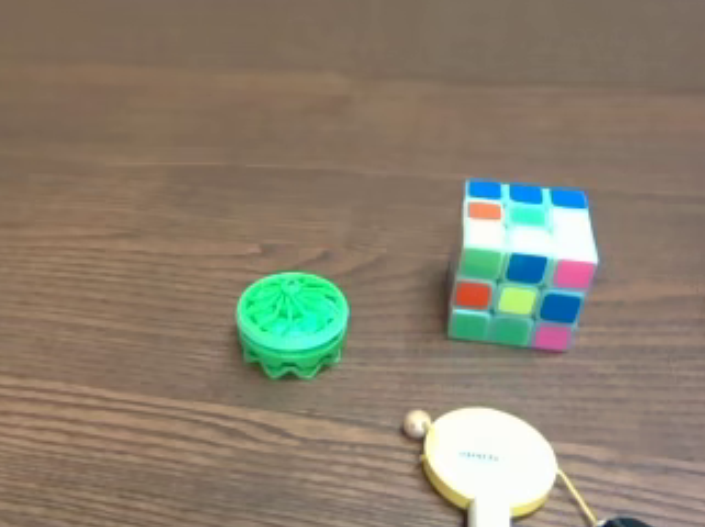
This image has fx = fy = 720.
Prompt: Swinging the camera to the right, is the coloured puzzle cube seen at <526, 253> lost from view earlier or later than the middle of the current shot?
A) earlier
B) later
Response: B

Prompt: From which side should air be blown at the coloured puzzle cube seen at <526, 253> to move it toward the photo's middle, left or right?
A) right
B) left
Response: A

